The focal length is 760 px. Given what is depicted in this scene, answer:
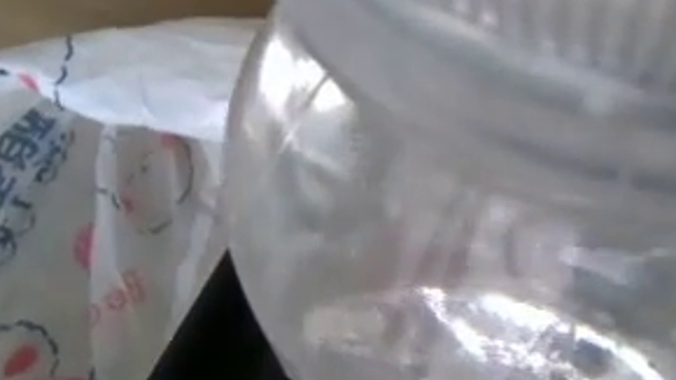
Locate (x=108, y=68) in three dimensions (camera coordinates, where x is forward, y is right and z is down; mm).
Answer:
(381, -107, -58)

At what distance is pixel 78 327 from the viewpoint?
414 mm

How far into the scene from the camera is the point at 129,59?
1.249ft

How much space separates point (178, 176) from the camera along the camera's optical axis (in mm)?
448

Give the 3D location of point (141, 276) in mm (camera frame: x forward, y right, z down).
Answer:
(415, -100, 45)

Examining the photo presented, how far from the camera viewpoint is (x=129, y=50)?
385mm

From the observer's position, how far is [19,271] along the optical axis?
42.9 cm

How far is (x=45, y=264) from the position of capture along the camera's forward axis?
43.2cm

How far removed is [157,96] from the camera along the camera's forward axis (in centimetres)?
36.9

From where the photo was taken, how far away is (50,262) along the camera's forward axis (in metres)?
0.432

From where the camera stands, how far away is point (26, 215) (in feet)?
1.444
